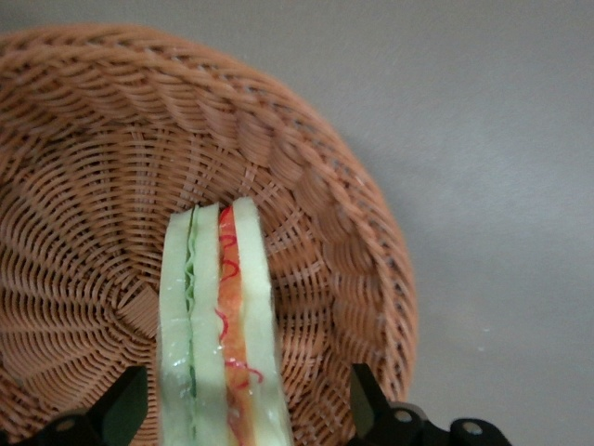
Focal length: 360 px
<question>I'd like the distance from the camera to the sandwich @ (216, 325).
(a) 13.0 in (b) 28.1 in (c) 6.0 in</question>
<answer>c</answer>
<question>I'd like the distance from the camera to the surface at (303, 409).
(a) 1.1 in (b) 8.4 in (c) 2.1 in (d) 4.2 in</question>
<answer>b</answer>
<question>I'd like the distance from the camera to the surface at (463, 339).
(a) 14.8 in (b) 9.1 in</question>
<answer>b</answer>
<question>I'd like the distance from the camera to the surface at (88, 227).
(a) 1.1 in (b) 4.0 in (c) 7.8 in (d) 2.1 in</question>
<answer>c</answer>
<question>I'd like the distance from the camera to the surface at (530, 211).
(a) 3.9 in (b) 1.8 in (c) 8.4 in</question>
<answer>c</answer>
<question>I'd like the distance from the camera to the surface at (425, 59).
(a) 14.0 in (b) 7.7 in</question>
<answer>b</answer>
